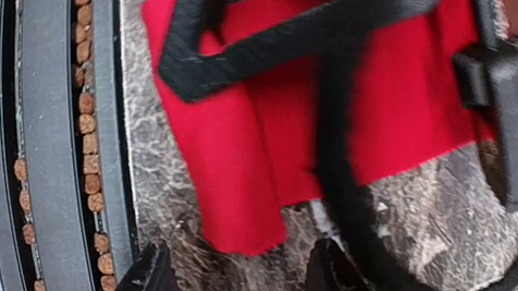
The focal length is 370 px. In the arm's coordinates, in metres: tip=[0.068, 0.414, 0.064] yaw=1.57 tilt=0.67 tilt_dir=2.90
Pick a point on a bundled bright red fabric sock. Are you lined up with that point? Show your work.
Bundled bright red fabric sock: at (245, 138)
Where the gripper would land if lowered straight down: (224, 231)
Error right in the picture ≈ 0.007 m
Error up in the picture ≈ 0.028 m
Picture right, in the arm's axes = (cos(yaw), sin(yaw)) = (cos(1.57), sin(1.57)) = (0.001, 1.000)
Picture up, in the arm's axes = (-sin(yaw), cos(yaw)) = (-1.000, 0.001)
Move = error right * picture right + error up * picture up = 0.007 * (0.001, 1.000) + 0.028 * (-1.000, 0.001) = (-0.028, 0.007) m
Goal = tip + move = (0.068, 0.414) + (-0.028, 0.007) = (0.040, 0.421) m
Distance to move = sqrt((-0.028)^2 + 0.007^2) = 0.029 m
Lined up (within 0.02 m)? 0.029 >= 0.02, so no
